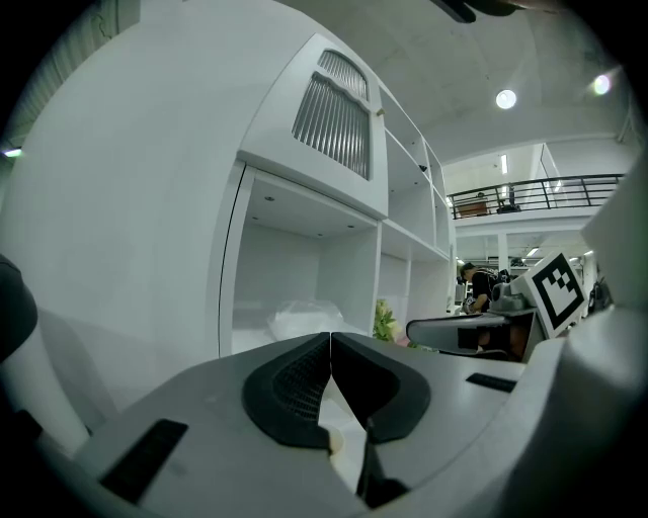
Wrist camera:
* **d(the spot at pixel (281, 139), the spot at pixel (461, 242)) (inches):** 206.3
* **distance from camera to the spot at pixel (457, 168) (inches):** 135.2
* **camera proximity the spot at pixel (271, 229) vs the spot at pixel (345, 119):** spot at pixel (345, 119)
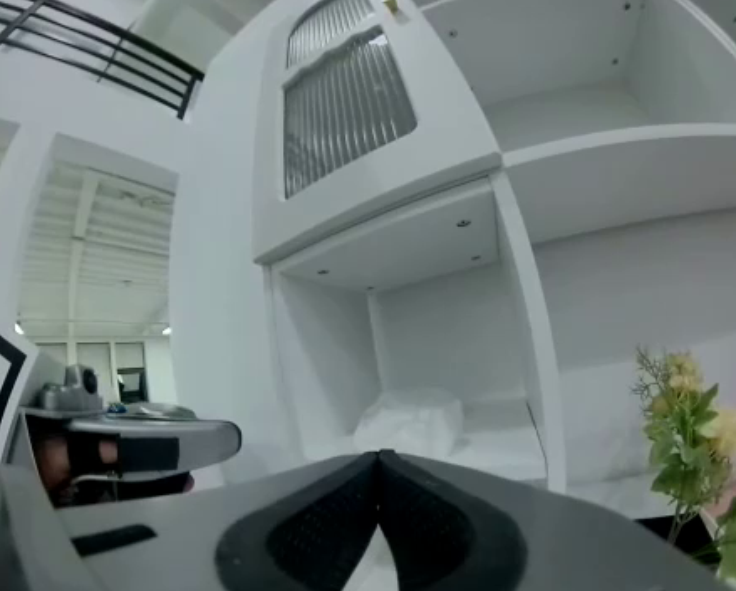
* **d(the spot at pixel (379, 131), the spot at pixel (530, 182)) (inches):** 6.4
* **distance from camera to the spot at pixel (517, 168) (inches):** 7.6
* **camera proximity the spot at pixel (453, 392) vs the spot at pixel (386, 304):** spot at pixel (453, 392)
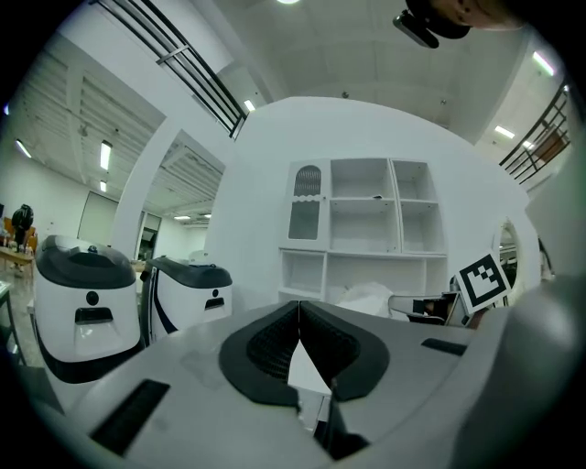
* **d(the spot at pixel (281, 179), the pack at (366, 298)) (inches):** 50.4
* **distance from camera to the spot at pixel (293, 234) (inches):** 33.1
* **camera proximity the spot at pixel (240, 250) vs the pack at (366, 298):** pack at (366, 298)
